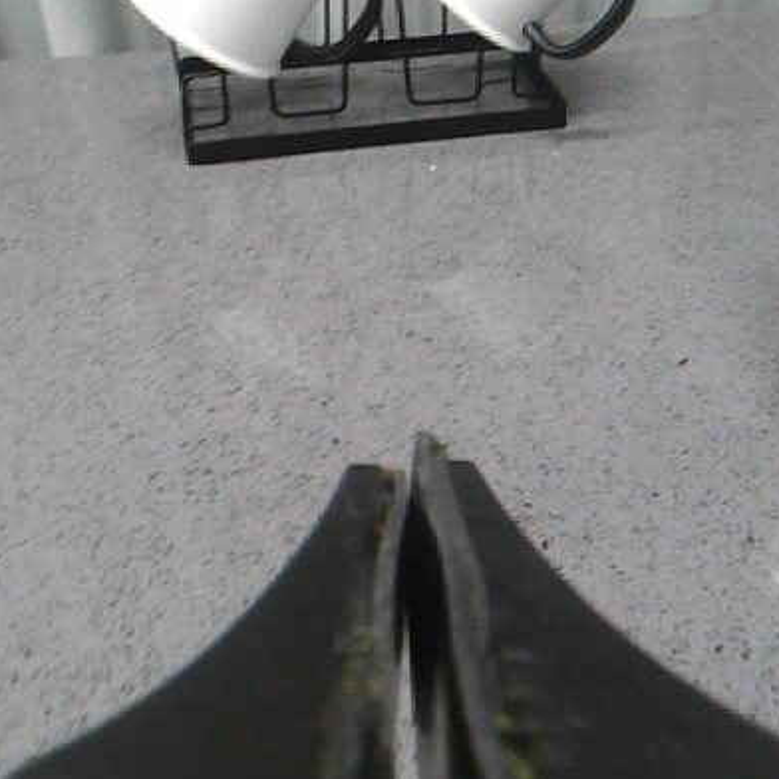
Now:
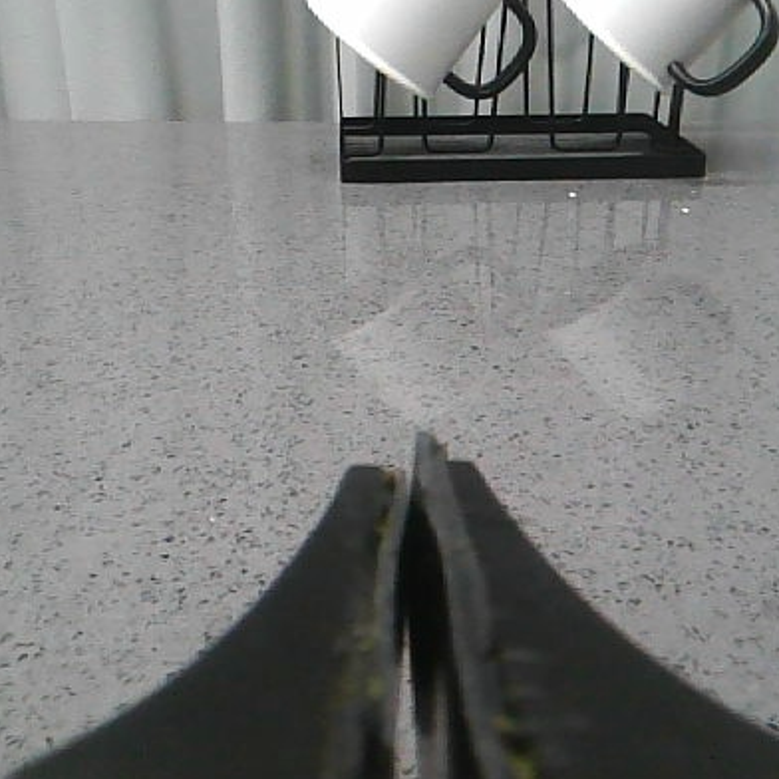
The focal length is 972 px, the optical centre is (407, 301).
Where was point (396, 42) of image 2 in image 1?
[228, 28]
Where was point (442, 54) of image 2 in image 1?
[280, 35]
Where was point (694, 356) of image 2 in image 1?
[552, 434]
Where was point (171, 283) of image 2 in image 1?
[13, 361]
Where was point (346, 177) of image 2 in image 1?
[194, 158]
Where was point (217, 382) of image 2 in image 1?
[73, 529]
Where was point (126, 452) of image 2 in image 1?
out of view
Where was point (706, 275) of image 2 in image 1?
[566, 297]
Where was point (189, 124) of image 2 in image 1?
[13, 65]
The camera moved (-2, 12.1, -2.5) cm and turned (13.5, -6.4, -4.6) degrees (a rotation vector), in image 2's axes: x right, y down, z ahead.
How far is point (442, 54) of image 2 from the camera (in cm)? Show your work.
Match in image 1: (280, 35)
Lens distortion: small
Without the rotation = (280, 35) rotated by (-13.5, 6.4, 4.6) degrees = (404, 267)
Disparity in y = 267 - 54 = 213 px
Pixels from centre = 267 - 301 = -34 px
Depth = (focal length × move down - pixels from centre × move ahead) / disparity = (972 × 12.1 - (-34) × (-2.5)) / 213 = (11761.2 - 85) / 213 = 11676.2 / 213 = 54.8 cm
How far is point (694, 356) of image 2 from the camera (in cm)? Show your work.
Match in image 1: (552, 434)
Lens distortion: small
Without the rotation = (552, 434) rotated by (-13.5, 6.4, 4.6) degrees = (657, 703)
Disparity in y = 703 - 356 = 347 px
Pixels from centre = 703 - 301 = 402 px
Depth = (focal length × move down - pixels from centre × move ahead) / disparity = (972 × 12.1 - 402 × (-2.5)) / 347 = (11761.2 - (-1005)) / 347 = 12766.2 / 347 = 36.8 cm
